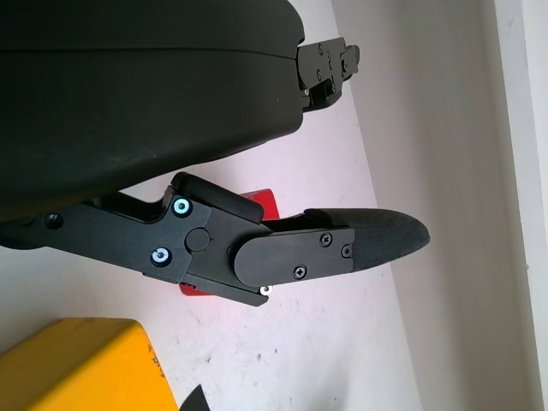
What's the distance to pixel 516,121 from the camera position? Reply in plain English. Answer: I'd estimate 37.1 cm.
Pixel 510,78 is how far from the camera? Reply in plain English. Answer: Estimated at 36.4 cm.
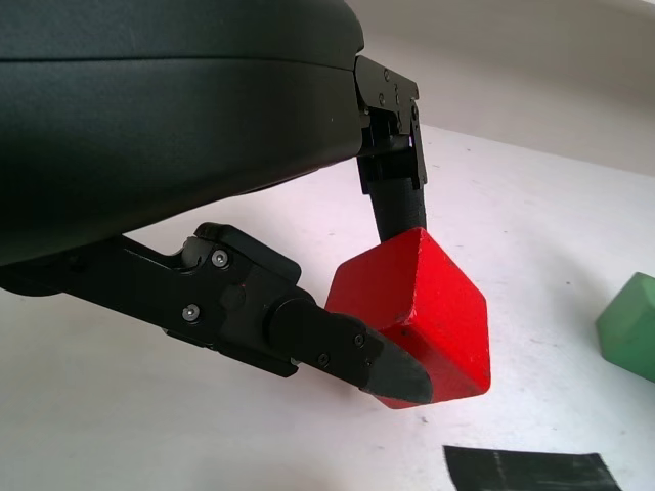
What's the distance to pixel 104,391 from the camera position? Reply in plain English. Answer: I'd estimate 16.9 cm.
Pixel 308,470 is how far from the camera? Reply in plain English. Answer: Estimated at 16.2 cm.
